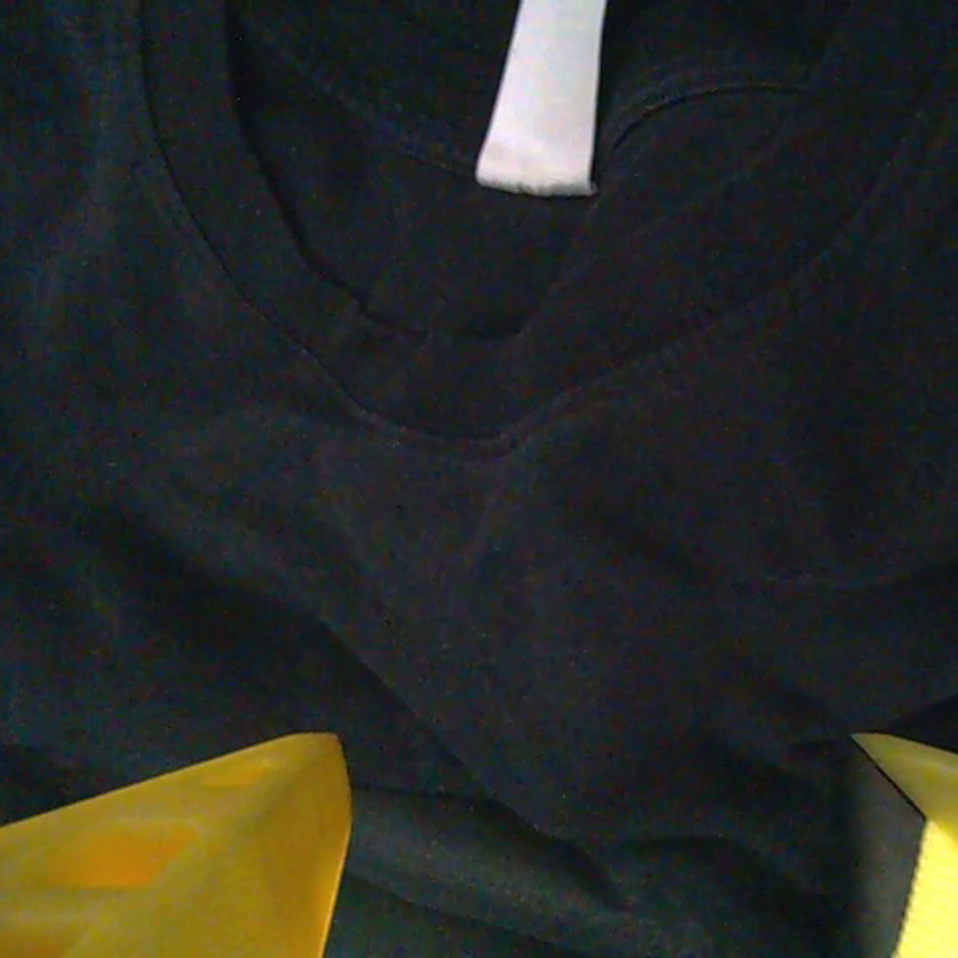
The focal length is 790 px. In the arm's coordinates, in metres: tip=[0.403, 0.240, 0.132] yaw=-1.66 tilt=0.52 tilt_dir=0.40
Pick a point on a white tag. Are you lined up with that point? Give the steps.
White tag: pixel (541, 90)
Spot straight below the gripper: (657, 678)
Error right in the picture ≈ -0.025 m
Error up in the picture ≈ 0.115 m
Picture right, in the arm's axes = (cos(yaw), sin(yaw)) = (cos(-1.66), sin(-1.66)) = (-0.089, -0.996)
Picture up, in the arm's axes = (-sin(yaw), cos(yaw)) = (0.996, -0.089)
Move = error right * picture right + error up * picture up = -0.025 * (-0.089, -0.996) + 0.115 * (0.996, -0.089) = (0.117, 0.015) m
Goal = tip + move = (0.403, 0.240) + (0.117, 0.015) = (0.520, 0.255) m
Distance to move = sqrt(0.117^2 + 0.015^2) = 0.118 m
Lined up (within 0.02 m)? 0.118 >= 0.02, so no
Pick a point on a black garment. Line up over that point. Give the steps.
Black garment: pixel (607, 519)
Spot straight below the gripper: (657, 678)
Error right in the picture ≈ -0.008 m
Error up in the picture ≈ 0.028 m
Picture right, in the arm's axes = (cos(yaw), sin(yaw)) = (cos(-1.66), sin(-1.66)) = (-0.089, -0.996)
Picture up, in the arm's axes = (-sin(yaw), cos(yaw)) = (0.996, -0.089)
Move = error right * picture right + error up * picture up = -0.008 * (-0.089, -0.996) + 0.028 * (0.996, -0.089) = (0.029, 0.005) m
Goal = tip + move = (0.403, 0.240) + (0.029, 0.005) = (0.432, 0.245) m
Distance to move = sqrt(0.029^2 + 0.005^2) = 0.029 m
Lined up to begin with (within 0.02 m)? 0.029 >= 0.02, so no
